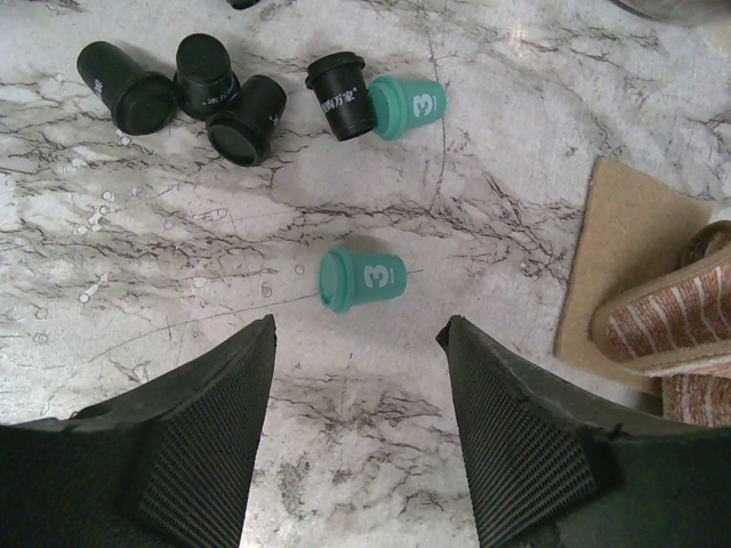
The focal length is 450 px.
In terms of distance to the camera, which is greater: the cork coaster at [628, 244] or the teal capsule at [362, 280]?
The cork coaster.

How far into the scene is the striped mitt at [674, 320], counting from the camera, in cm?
27.2 cm.

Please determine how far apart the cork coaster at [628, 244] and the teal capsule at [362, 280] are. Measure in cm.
19.9 cm.

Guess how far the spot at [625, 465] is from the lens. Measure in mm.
49 mm.

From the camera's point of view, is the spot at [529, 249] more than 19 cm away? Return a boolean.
True

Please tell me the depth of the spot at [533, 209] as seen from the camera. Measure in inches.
11.9 in.

